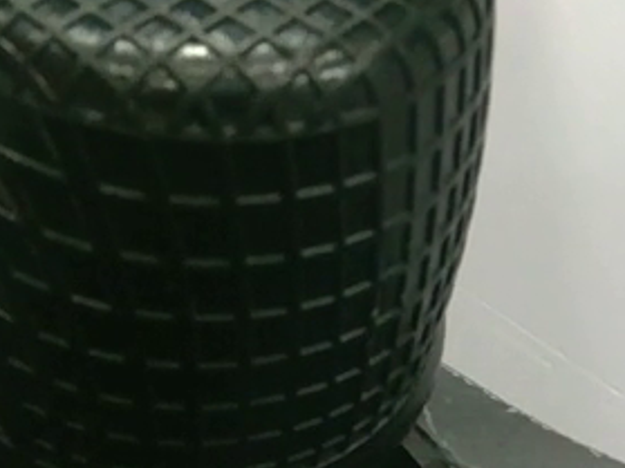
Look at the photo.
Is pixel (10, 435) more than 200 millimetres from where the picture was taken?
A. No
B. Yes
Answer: A
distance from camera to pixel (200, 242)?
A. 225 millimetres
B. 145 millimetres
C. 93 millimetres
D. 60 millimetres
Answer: D
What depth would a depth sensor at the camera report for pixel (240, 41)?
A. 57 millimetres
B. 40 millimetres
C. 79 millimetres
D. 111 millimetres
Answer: A
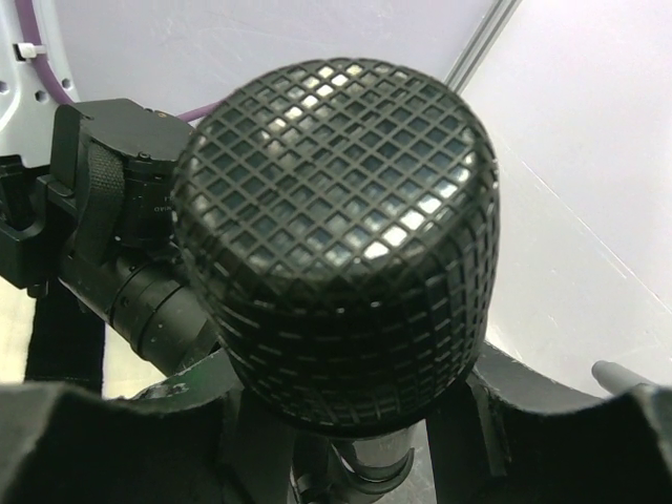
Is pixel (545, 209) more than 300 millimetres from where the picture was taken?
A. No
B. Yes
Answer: B
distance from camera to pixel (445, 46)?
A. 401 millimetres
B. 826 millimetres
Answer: B
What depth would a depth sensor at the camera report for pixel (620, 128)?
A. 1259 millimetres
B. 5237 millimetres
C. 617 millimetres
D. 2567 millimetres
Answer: C
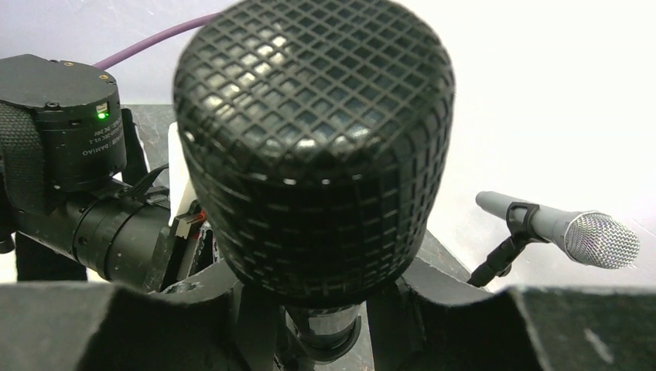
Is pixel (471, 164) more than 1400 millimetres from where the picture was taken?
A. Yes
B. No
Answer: B
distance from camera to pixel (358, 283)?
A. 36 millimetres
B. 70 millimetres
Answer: B
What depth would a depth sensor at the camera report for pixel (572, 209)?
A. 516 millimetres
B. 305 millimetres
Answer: A
